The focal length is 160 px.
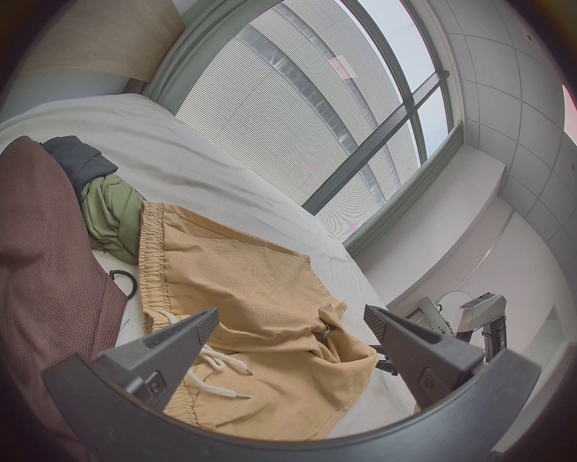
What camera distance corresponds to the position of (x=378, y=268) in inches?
72.74

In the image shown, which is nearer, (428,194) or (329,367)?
(329,367)

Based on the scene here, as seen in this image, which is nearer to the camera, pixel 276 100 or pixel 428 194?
pixel 276 100

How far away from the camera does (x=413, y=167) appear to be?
1.60 m

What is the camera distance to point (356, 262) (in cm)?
207.7

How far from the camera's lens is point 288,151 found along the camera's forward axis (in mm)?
1174

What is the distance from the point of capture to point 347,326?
39.6 centimetres

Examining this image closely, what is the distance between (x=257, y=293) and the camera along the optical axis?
0.23 m

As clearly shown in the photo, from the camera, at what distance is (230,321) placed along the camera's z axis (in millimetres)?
156

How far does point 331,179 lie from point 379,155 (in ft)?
1.91

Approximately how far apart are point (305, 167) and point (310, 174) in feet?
0.31

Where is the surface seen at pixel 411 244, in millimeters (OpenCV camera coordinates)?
(1574, 166, 1668)

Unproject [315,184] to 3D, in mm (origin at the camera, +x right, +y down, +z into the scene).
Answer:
(270, -457, 1475)

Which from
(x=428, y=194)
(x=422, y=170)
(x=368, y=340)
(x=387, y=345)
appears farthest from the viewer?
(x=428, y=194)

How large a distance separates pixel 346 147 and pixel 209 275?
61.46 inches

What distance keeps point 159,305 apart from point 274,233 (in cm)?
40.8

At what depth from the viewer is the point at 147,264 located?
0.419 ft

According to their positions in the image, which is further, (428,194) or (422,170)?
(428,194)

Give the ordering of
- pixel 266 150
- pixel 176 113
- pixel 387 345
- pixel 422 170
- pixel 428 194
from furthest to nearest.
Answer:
1. pixel 428 194
2. pixel 422 170
3. pixel 266 150
4. pixel 176 113
5. pixel 387 345

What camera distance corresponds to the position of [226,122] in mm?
884

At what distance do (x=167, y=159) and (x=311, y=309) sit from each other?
0.54m

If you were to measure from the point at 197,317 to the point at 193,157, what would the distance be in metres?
0.57

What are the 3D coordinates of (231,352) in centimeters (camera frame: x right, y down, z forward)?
(-6.9, 14.6, 15.3)
